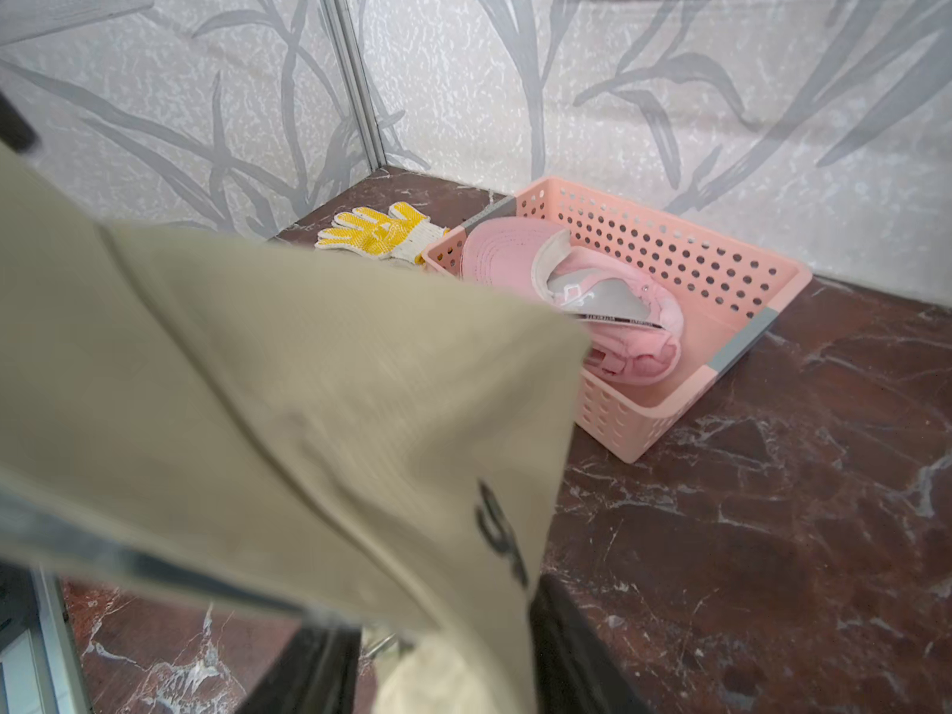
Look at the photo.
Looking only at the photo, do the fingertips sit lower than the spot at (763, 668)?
no
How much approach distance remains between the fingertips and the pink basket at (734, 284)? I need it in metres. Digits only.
0.31
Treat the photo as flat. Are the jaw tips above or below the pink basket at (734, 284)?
below
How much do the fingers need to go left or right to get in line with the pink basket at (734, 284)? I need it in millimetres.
279 right
